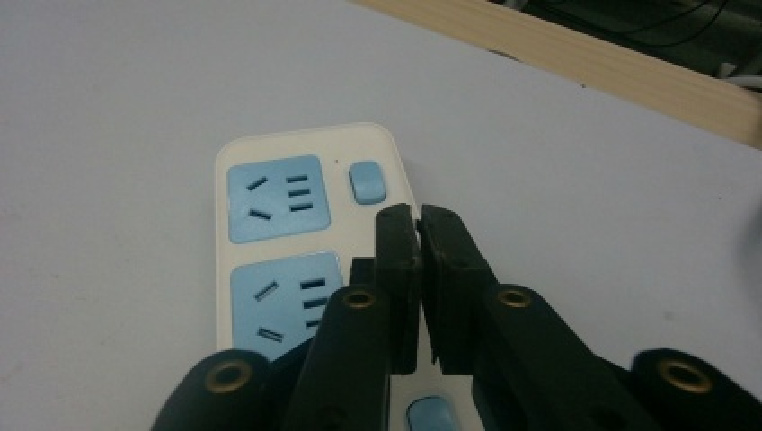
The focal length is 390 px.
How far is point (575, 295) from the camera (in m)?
0.158
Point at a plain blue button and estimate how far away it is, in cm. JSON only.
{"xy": [365, 176], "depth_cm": 14.5}
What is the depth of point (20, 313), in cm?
14.2
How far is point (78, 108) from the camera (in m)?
0.199
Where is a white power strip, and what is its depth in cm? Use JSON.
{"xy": [308, 182], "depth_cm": 14.4}
